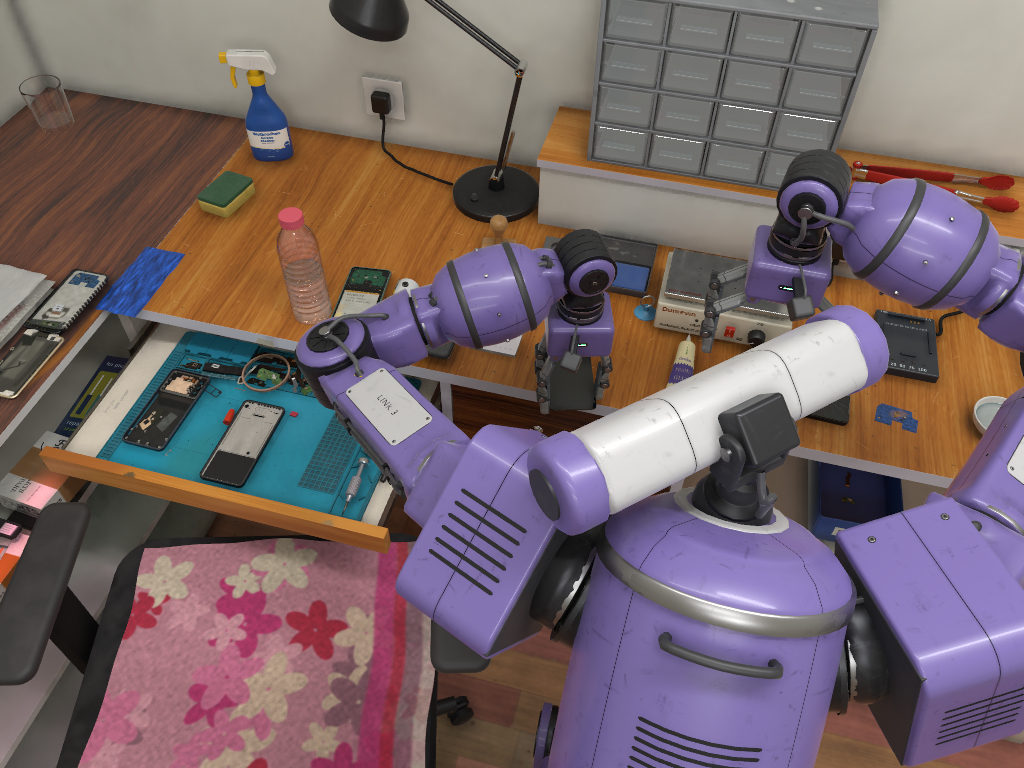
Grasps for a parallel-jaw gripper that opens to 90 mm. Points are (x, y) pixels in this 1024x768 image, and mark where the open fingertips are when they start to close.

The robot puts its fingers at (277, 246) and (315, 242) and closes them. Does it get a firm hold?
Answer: No

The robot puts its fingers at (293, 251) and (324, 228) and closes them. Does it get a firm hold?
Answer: No

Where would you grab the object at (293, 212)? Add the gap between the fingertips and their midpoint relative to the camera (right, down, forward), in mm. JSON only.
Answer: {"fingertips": [[275, 234], [312, 227]], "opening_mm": 57, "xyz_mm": [-335, -235, 1311]}

